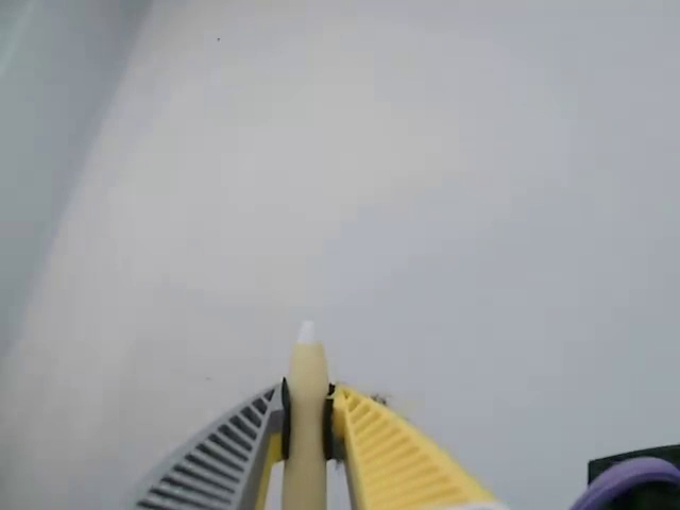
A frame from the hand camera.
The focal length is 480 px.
Query: Along the viewing direction, how far away is pixel (582, 186)? Use a full sentence.
Result: From where the picture was taken, pixel (582, 186) is about 68.7 centimeters away.
Query: I want to know how far pixel (156, 302) is from the camera. Use a full sentence.
Result: The distance from the camera to pixel (156, 302) is 120.2 centimeters.
Query: distance from camera to pixel (224, 328)? Use a full sentence.
Result: In this image, the depth of pixel (224, 328) is roughly 102.9 centimeters.
Query: Checking: how far is pixel (193, 305) from my camera right now? Use a full sentence.
Result: Looking through the camera, pixel (193, 305) is about 111.5 centimeters away.
Query: Which is more close to camera, pixel (46, 180) or pixel (413, 94)? Use a full sentence.
Result: Comparing pixel (46, 180) with pixel (413, 94), the nearer to the camera is pixel (413, 94).
